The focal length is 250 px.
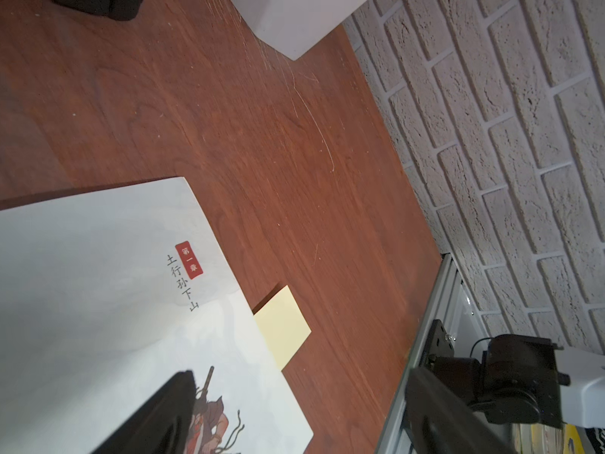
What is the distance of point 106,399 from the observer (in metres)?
0.135

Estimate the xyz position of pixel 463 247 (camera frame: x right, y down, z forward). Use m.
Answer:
(0.363, 0.043, 0.568)

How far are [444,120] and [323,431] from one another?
1.707 feet

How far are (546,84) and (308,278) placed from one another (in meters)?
0.487

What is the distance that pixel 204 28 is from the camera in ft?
0.823

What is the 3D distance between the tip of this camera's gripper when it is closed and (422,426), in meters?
0.042

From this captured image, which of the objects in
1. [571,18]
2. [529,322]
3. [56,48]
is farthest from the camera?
[529,322]

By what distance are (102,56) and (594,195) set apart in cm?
68.2

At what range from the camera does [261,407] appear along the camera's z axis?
193mm

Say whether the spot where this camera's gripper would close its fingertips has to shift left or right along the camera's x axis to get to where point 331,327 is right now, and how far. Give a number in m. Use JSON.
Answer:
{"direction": "right", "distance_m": 0.031}

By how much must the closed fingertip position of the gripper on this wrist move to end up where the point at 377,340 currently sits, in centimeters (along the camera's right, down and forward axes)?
(9.5, 8.4, 22.6)

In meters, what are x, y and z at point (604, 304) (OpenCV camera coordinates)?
(0.573, 0.138, 0.472)

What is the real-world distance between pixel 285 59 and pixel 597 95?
1.547 ft

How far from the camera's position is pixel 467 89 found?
1.503ft

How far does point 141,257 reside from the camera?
6.44 inches

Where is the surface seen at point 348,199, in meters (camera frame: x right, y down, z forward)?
(0.064, -0.035, 0.353)

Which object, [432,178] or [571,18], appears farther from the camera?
[432,178]

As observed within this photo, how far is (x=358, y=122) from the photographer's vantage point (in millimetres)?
433

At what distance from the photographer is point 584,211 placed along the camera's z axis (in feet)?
1.434

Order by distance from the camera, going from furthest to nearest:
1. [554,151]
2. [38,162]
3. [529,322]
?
[529,322]
[554,151]
[38,162]

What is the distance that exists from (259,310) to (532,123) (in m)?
0.533

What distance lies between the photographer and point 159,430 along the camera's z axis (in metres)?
0.071

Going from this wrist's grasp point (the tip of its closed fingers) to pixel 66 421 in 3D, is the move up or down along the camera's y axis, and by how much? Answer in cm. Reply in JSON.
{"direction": "down", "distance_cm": 3.7}

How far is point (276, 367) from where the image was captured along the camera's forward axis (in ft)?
0.694

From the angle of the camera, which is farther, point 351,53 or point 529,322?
point 529,322

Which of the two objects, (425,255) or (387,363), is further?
(425,255)

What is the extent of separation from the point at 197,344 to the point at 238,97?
0.707ft
